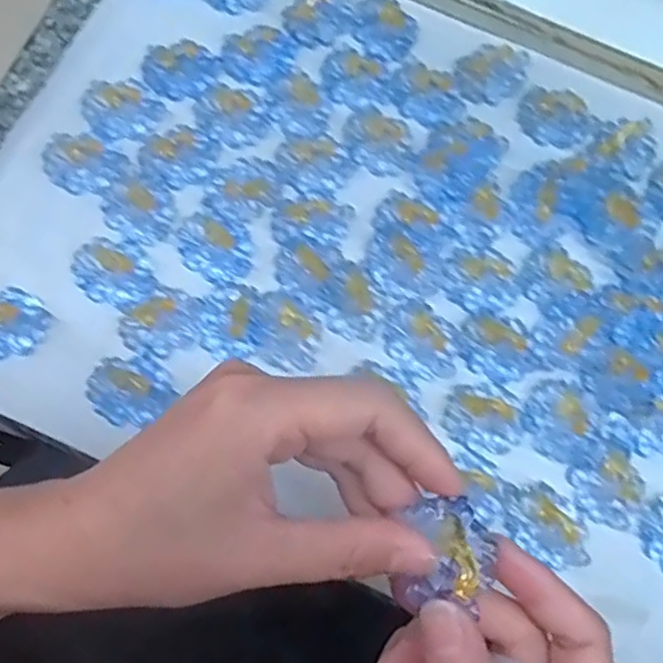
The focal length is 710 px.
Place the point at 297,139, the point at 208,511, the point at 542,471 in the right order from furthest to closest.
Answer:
the point at 297,139 > the point at 542,471 > the point at 208,511

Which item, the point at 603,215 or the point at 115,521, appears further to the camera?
the point at 603,215

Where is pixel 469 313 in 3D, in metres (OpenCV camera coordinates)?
(0.065, -0.008, 0.333)

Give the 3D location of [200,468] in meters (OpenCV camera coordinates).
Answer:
(-0.035, 0.036, 0.186)

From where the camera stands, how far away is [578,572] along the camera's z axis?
305 millimetres

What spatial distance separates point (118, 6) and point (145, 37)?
0.072 feet

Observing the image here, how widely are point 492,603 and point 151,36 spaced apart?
0.310 meters

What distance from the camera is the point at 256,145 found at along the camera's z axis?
35.1 centimetres

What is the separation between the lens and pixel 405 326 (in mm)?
329

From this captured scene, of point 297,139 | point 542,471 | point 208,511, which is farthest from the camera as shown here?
point 297,139

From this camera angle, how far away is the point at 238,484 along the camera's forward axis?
0.189 meters

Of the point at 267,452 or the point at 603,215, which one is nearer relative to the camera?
the point at 267,452

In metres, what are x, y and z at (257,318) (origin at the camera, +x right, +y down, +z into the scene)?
(-0.034, -0.006, 0.320)

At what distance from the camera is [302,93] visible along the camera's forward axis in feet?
1.167

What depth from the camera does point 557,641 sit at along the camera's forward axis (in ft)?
0.704

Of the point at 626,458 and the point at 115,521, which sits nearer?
the point at 115,521

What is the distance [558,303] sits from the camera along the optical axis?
33.3 cm

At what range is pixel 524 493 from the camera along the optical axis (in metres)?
0.309

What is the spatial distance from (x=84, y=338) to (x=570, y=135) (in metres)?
0.255

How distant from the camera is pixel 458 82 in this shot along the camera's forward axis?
36.2cm

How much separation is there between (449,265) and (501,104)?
0.094 meters

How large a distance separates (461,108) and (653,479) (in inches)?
7.81

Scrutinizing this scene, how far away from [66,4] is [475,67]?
21.2cm
